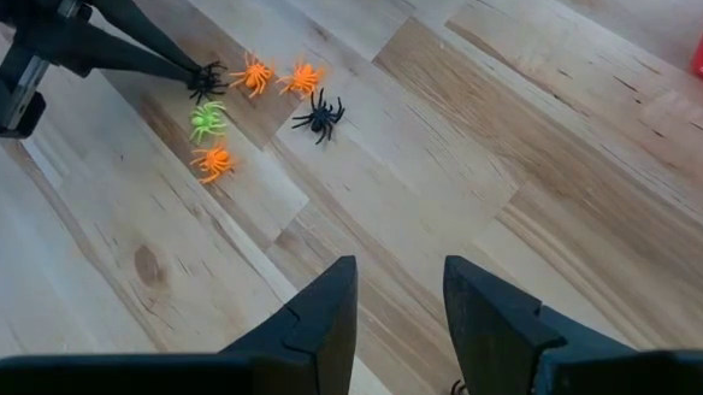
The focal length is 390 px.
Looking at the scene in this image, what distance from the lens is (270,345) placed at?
0.197 feet

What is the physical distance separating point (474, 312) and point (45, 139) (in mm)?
372

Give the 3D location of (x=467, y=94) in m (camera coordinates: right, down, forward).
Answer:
(0.067, -0.059, 0.223)

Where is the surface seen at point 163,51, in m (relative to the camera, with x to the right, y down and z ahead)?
(-0.125, -0.097, 0.267)

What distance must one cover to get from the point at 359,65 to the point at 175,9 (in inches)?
6.49

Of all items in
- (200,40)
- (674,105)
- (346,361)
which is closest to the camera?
(346,361)

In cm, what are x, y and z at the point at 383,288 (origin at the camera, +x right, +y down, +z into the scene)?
(1.8, 5.0, 21.6)

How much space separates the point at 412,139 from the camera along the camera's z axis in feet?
0.749

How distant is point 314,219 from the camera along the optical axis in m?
0.237

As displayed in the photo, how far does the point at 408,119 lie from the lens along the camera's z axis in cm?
23.1

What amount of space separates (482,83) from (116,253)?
267mm

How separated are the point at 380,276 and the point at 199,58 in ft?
0.677

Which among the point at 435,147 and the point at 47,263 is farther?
the point at 47,263

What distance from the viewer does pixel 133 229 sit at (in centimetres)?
27.8

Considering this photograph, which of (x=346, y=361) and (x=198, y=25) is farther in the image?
(x=198, y=25)

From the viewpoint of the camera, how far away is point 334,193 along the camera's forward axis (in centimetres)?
23.7

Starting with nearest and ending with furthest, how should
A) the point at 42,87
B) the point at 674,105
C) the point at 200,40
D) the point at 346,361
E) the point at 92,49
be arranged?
the point at 346,361 < the point at 674,105 < the point at 92,49 < the point at 200,40 < the point at 42,87

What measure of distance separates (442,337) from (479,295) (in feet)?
0.444

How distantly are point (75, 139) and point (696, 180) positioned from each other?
0.406 m

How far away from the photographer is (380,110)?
0.238 m

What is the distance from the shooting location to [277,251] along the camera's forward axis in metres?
0.241

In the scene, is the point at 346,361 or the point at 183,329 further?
the point at 183,329

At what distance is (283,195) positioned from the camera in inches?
9.72
